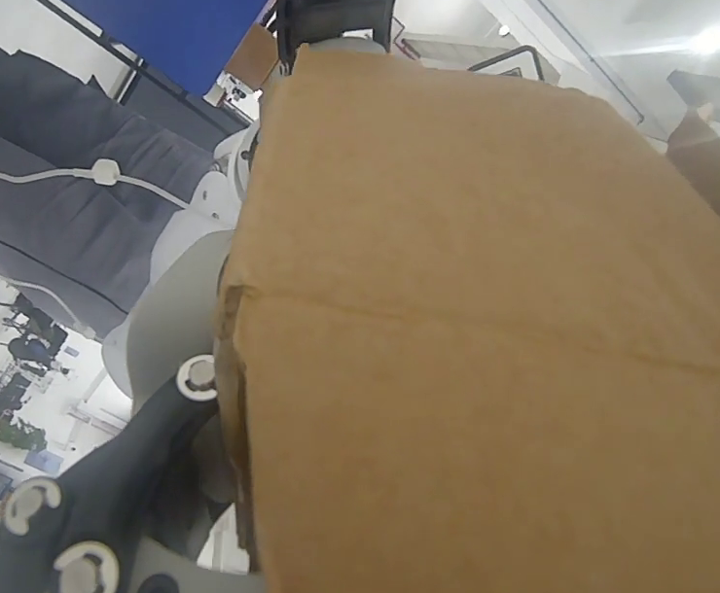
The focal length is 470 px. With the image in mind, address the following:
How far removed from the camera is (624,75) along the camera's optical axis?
522.8cm

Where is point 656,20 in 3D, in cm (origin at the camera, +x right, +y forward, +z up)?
(283.1, 478.5, 263.3)

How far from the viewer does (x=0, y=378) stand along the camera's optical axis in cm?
479.1

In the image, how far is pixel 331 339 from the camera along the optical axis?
0.241 ft

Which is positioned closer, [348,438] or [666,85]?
[348,438]

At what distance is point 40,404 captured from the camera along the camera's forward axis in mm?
5091

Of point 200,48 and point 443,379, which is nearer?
point 443,379

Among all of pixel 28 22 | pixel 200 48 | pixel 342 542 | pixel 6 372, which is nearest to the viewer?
pixel 342 542

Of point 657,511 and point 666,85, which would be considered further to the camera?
point 666,85

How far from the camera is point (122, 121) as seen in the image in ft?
2.55

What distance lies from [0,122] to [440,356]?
870 mm

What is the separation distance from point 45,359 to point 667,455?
6347 mm

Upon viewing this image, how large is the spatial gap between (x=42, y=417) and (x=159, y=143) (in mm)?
5806

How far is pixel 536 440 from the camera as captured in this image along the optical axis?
2.88 inches

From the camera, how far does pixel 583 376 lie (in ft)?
0.27

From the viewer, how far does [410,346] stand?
0.08m

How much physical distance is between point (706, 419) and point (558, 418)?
25 millimetres

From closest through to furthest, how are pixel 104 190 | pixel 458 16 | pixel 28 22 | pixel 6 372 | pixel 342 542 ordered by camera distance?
pixel 342 542 → pixel 104 190 → pixel 28 22 → pixel 6 372 → pixel 458 16

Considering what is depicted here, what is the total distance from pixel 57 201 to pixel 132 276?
0.16 m

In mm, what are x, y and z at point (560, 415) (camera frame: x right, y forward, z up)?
(29, 77, -18)

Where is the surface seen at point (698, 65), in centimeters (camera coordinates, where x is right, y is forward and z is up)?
(304.5, 459.0, 208.3)

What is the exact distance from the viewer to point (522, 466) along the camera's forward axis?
0.231 ft

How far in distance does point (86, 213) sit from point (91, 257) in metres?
0.07
